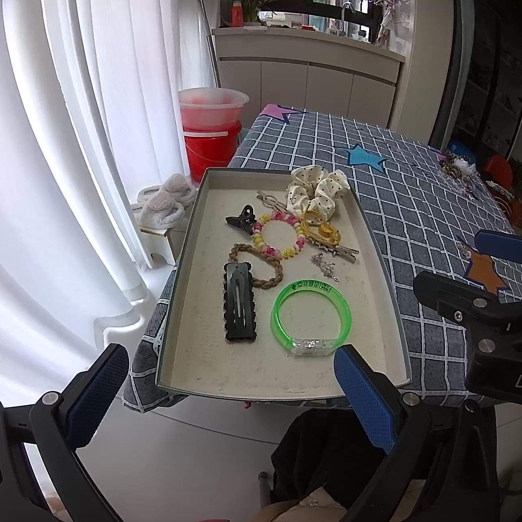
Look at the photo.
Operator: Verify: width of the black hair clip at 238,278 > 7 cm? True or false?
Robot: false
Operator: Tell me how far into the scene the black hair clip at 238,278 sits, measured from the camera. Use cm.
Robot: 24.5 cm
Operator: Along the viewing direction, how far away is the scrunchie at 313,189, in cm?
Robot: 31.4 cm
